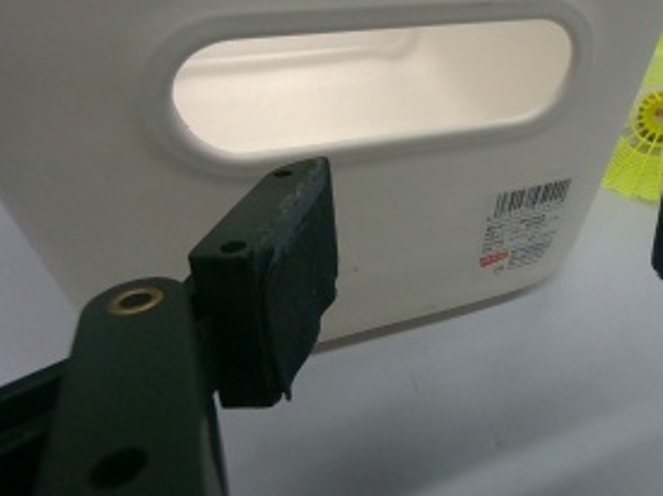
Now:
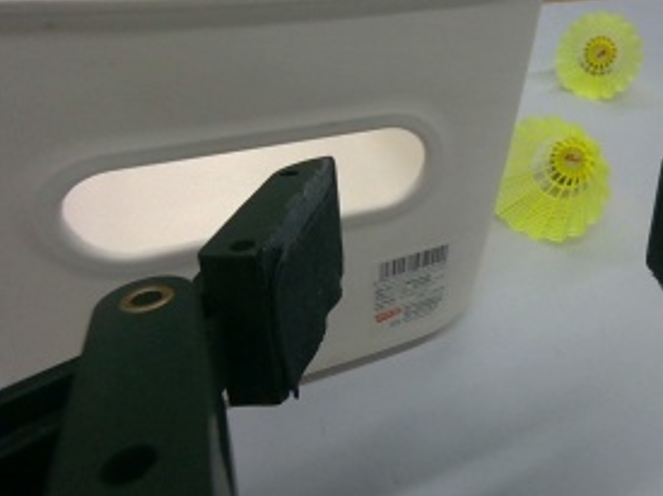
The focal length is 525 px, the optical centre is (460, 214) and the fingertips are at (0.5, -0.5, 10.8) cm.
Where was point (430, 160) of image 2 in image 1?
[576, 67]
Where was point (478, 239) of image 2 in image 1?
[597, 177]
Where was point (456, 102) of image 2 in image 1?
out of view
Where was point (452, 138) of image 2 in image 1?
[602, 42]
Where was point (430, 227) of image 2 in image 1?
[558, 155]
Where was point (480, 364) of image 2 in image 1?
[575, 327]
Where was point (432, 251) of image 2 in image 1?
[553, 185]
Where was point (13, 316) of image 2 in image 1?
[108, 218]
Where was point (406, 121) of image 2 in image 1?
[562, 12]
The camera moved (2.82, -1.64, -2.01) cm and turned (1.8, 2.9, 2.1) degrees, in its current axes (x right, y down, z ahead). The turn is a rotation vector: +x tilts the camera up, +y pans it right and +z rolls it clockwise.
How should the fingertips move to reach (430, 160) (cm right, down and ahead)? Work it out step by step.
Same point in image 1: (576, 67)
Lens distortion: small
Without the rotation = (576, 67) rotated by (-1.8, -2.9, -2.1) degrees = (543, 82)
Parallax in x = 543 - 430 = 113 px
Pixels from centre = 543 - 460 = 83 px
Depth = (focal length * move right - pixels from centre * move ahead) / parallax = (525 * 2.82 - 83 * (-2.01)) / 113 = (1480.5 - (-166.83)) / 113 = 1647.33 / 113 = 14.6 cm
Right of the camera = (x - centre x) * depth / focal length = (430 - 460) * 14.6 / 525 = -0.8 cm
Down from the camera = (y - centre y) * depth / focal length = (160 - 214) * 14.6 / 525 = -1.5 cm
From the fingertips = (right, down, depth) - fingertips = (-0.8, -1.5, 14.6) - (0.5, -0.5, 10.8) = (-1.3, -1.0, 3.8) cm
Between the fingers? no
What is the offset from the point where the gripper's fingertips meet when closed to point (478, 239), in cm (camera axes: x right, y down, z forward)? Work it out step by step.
Same point in image 1: (597, 177)
Lens distortion: small
Without the rotation = (597, 177) rotated by (-1.8, -2.9, -2.1) degrees = (568, 189)
Parallax in x = 568 - 478 = 90 px
Pixels from centre = 568 - 460 = 108 px
Depth = (focal length * move right - pixels from centre * move ahead) / parallax = (525 * 2.82 - 108 * (-2.01)) / 90 = (1480.5 - (-217.08)) / 90 = 1697.58 / 90 = 18.9 cm
Right of the camera = (x - centre x) * depth / focal length = (478 - 460) * 18.9 / 525 = 0.6 cm
Down from the camera = (y - centre y) * depth / focal length = (239 - 214) * 18.9 / 525 = 0.9 cm
From the fingertips = (right, down, depth) - fingertips = (0.6, 0.9, 18.9) - (0.5, -0.5, 10.8) = (0.1, 1.4, 8.1) cm
Between the fingers? no
